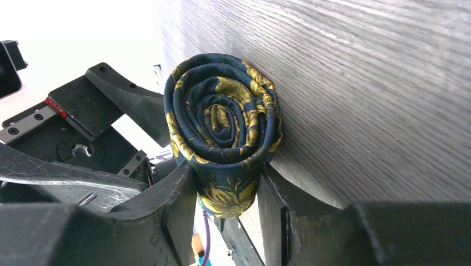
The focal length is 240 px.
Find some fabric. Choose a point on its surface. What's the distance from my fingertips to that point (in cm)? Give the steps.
Where the fingertips would meet: pixel (227, 165), depth ≈ 14.9 cm
Fabric: pixel (223, 113), depth ≈ 13.7 cm
Forward = object depth - fingertip depth = 13.7 - 14.9 = -1.2 cm
Right of the fingertips ≈ -0.2 cm
Down from the fingertips ≈ -3.1 cm
Distance = √(forward² + right² + down²) = √((-1.2)² + (-0.2)² + (-3.1)²) = 3.3 cm
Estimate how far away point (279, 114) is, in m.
0.132
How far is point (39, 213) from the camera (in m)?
0.034
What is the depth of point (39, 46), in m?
0.449
